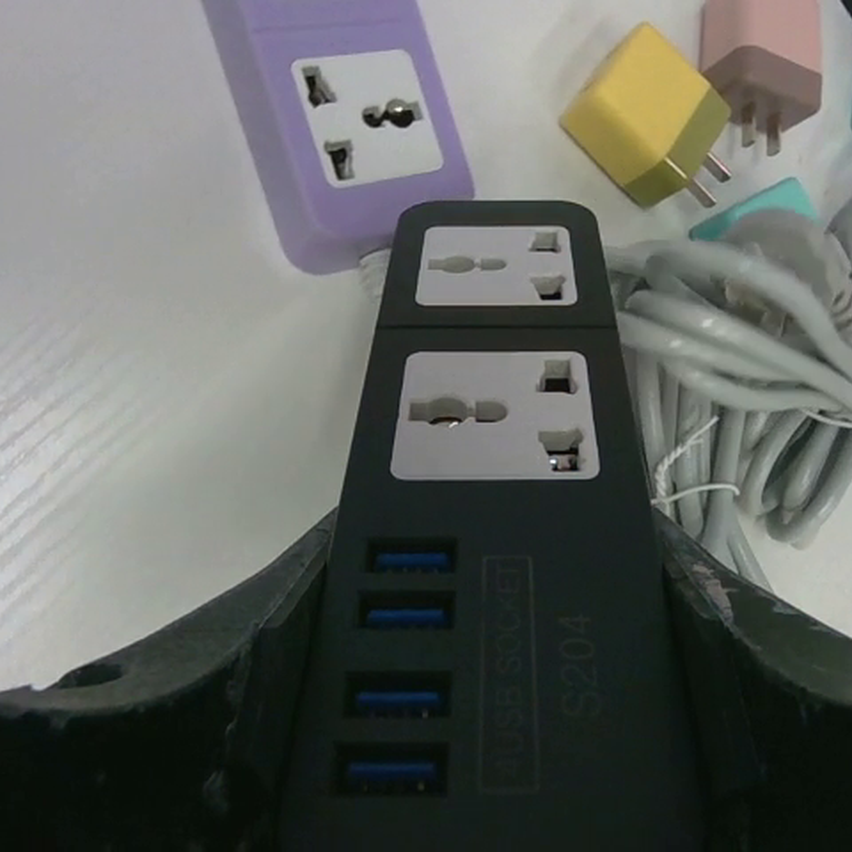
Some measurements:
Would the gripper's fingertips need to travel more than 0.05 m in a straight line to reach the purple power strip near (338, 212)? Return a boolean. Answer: true
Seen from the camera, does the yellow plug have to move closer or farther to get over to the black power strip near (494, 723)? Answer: closer
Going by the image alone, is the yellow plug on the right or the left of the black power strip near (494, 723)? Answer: right
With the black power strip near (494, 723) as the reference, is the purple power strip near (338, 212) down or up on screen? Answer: up
